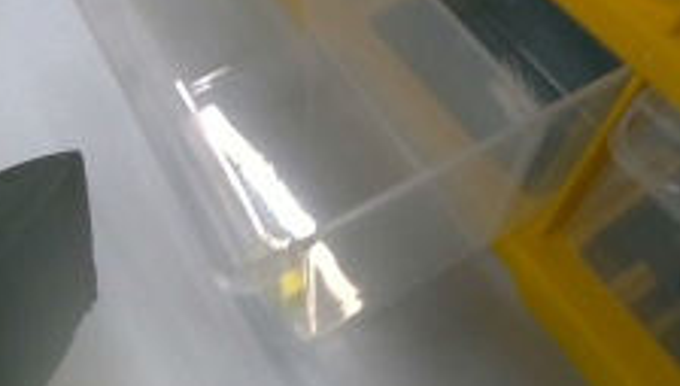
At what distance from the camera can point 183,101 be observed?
146 millimetres

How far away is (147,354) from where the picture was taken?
0.723 feet

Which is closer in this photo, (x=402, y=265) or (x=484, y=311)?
(x=402, y=265)

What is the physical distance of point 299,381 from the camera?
8.57 inches

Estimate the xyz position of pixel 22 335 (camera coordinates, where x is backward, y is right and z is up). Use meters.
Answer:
(-0.075, -0.036, -0.016)

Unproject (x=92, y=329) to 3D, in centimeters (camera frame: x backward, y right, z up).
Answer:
(-22.4, -8.3, -4.5)

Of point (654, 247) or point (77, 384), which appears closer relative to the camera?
point (654, 247)

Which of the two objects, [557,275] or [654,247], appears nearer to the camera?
[654,247]

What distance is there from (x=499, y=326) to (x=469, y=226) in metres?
0.060

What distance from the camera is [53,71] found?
0.276m

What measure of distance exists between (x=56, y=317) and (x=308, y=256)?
6.0 cm

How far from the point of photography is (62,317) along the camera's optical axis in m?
0.085

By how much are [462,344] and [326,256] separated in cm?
10.1

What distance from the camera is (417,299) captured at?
23.2 cm

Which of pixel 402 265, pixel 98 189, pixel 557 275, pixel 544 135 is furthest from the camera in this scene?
pixel 98 189

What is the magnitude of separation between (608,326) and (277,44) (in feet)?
0.565

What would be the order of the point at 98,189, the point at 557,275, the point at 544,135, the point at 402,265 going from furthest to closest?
the point at 98,189 → the point at 557,275 → the point at 402,265 → the point at 544,135

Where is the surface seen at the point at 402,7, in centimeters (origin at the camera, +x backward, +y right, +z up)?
(-18.6, 1.8, 5.3)

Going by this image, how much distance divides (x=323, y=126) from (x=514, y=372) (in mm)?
115

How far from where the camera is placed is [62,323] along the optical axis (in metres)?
0.085

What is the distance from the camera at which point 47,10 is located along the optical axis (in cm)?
29.3

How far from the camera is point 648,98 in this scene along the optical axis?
0.482 feet
